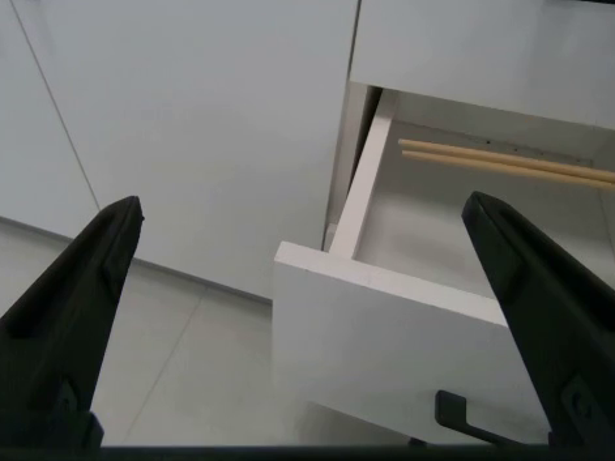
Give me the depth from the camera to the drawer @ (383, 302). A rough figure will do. 11 in.
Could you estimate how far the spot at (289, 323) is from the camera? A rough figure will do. 13 in.
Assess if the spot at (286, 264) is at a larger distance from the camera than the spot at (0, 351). Yes.
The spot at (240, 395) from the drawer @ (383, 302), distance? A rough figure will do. 20 in.
